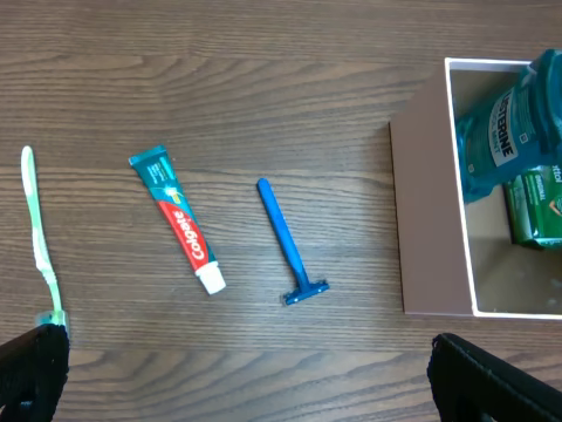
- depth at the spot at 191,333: 12.4 in
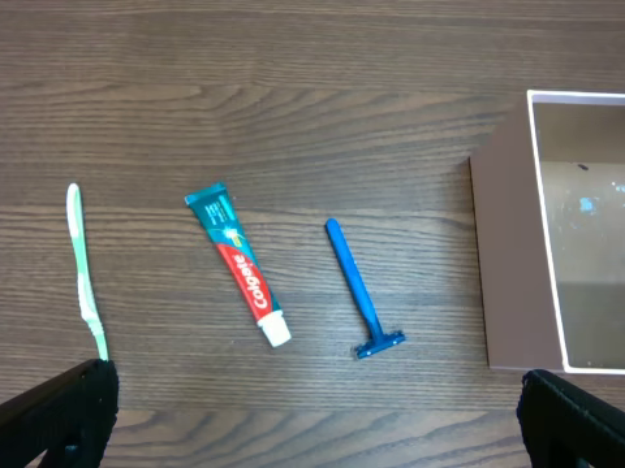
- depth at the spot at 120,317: 13.1 in
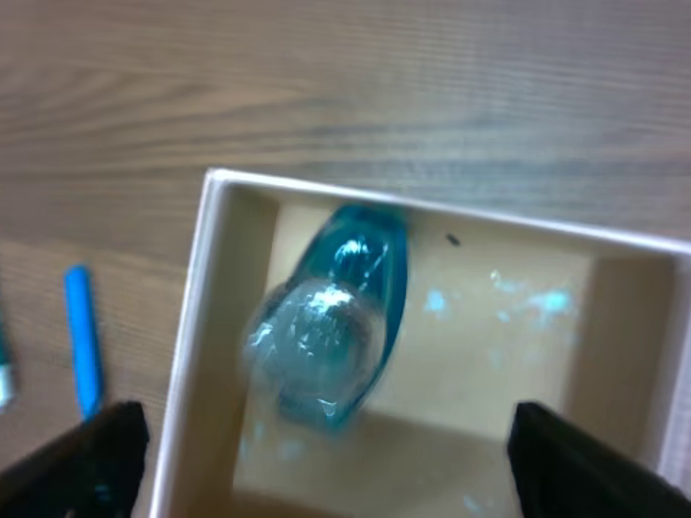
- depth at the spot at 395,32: 11.0 in
